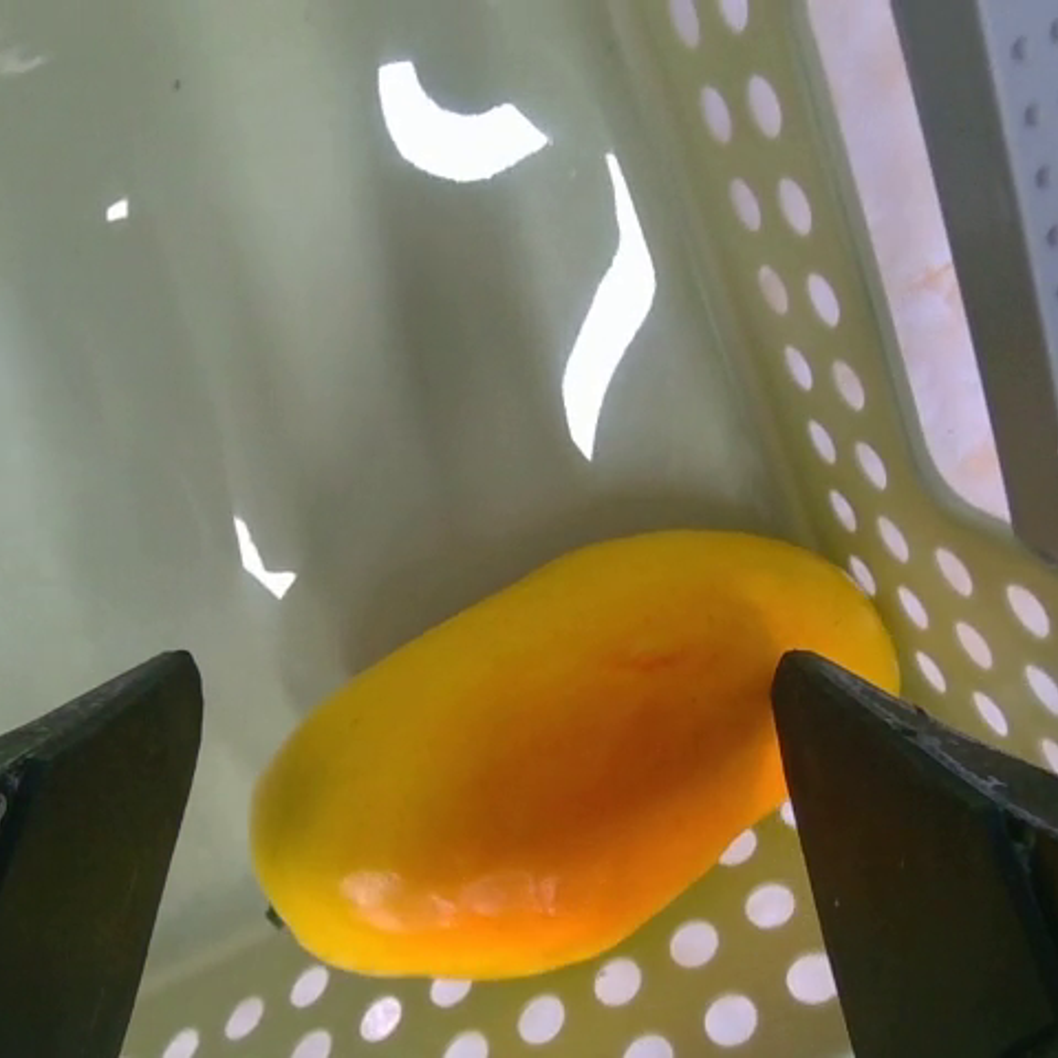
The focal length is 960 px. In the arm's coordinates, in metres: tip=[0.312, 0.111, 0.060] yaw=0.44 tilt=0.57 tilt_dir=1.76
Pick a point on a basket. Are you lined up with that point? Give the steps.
Basket: at (1028, 611)
Going straight down, the gripper lands at: (471, 619)
Gap right in the image ≈ 0.074 m
Gap up in the image ≈ 0.015 m
Image right, in the arm's axes = (cos(yaw), sin(yaw)) = (cos(0.44), sin(0.44)) = (0.905, 0.426)
Image up, in the arm's axes = (-sin(yaw), cos(yaw)) = (-0.426, 0.905)
Move = gap right × image right + gap up × image up = 0.074 × (0.905, 0.426) + 0.015 × (-0.426, 0.905) = (0.061, 0.045) m
Goal = tip + move = (0.312, 0.111) + (0.061, 0.045) = (0.373, 0.156) m
Distance to move = √(0.061² + 0.045²) = 0.076 m
Lined up (within 0.02 m)? 0.076 ≥ 0.02, so no
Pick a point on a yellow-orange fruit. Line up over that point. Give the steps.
Yellow-orange fruit: at (527, 776)
Going straight down, the gripper lands at: (471, 619)
Gap right in the image ≈ 0.006 m
Gap up in the image ≈ -0.017 m
Image right, in the arm's axes = (cos(yaw), sin(yaw)) = (cos(0.44), sin(0.44)) = (0.905, 0.426)
Image up, in the arm's axes = (-sin(yaw), cos(yaw)) = (-0.426, 0.905)
Move = gap right × image right + gap up × image up = 0.006 × (0.905, 0.426) + (-0.017) × (-0.426, 0.905) = (0.013, -0.013) m
Goal = tip + move = (0.312, 0.111) + (0.013, -0.013) = (0.325, 0.098) m
Distance to move = √(0.013² + (-0.013)²) = 0.018 m
Lined up before moving (within 0.02 m)? 0.018 < 0.02, so yes
